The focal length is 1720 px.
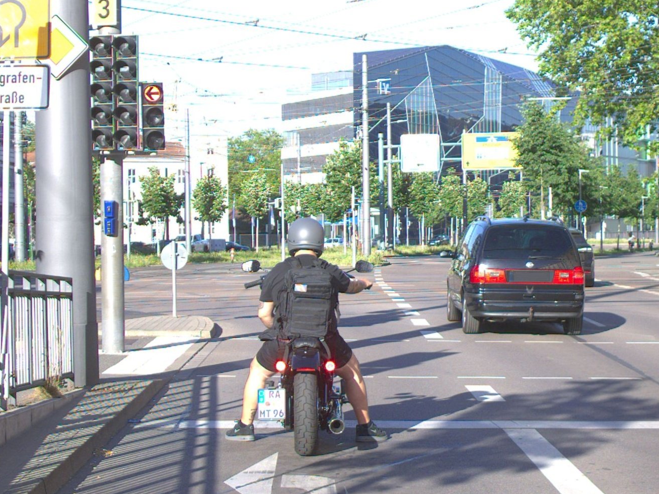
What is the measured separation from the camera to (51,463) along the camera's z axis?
10.3 m

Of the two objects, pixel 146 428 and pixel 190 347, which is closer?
pixel 146 428

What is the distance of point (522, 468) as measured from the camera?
11.0 metres

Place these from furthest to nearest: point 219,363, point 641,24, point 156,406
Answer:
point 641,24, point 219,363, point 156,406

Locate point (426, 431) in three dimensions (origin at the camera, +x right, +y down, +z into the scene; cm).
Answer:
(73, 138, 1294)

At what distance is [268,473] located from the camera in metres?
10.7

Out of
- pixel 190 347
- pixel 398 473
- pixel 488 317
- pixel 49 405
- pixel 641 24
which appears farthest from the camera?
pixel 641 24

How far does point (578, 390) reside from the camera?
649 inches

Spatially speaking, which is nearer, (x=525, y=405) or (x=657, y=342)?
(x=525, y=405)

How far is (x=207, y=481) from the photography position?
1042cm

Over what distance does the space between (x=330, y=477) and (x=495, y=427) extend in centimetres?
292

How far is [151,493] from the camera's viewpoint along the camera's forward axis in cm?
994

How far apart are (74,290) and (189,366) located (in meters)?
3.97

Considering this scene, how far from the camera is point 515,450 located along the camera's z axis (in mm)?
11925

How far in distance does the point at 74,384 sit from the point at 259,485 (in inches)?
155

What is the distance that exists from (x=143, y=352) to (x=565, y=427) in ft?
27.0

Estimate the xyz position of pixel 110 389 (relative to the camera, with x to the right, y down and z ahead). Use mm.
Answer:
(-1902, 1232, 14976)

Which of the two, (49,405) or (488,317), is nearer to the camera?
(49,405)

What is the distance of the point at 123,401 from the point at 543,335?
11.4 m

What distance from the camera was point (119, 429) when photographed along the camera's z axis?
12.3 metres

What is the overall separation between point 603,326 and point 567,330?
1.32 metres

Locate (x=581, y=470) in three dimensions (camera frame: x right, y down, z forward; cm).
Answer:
(160, 141, 1092)

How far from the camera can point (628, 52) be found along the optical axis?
235 ft
